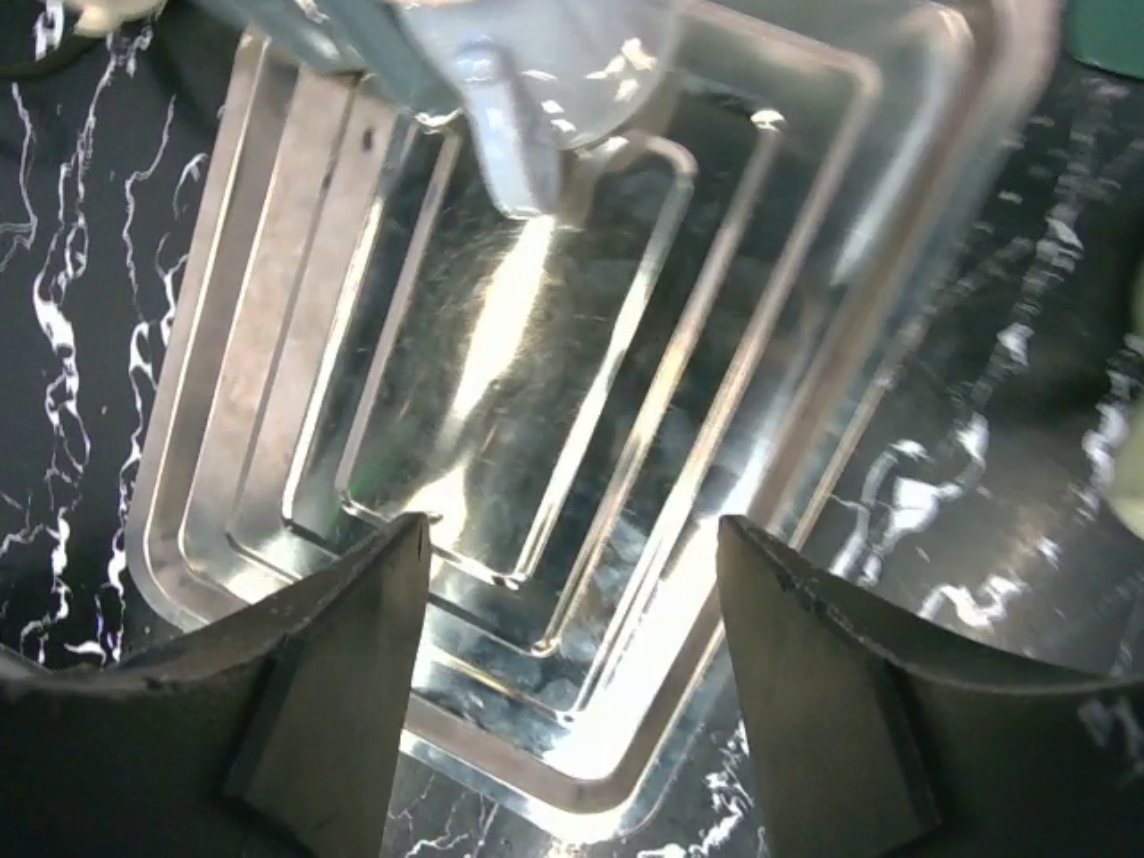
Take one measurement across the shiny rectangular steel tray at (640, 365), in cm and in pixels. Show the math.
True span ≈ 26.4 cm
Edge pixels: (224, 115), (850, 442)
Apparent span = √((850 - 224)² + (442 - 115)²) = 706 px
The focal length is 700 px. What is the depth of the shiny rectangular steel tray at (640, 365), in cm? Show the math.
Depth = focal length · true span / apparent span = 700 · 26.4 / 706 = 26.2 cm
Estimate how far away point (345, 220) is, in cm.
27.1
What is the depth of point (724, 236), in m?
0.240
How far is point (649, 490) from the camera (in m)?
0.263
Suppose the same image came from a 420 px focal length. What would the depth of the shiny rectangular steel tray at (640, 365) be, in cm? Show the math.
Depth = focal length · true span / apparent span = 420 · 26.4 / 706 = 15.7 cm
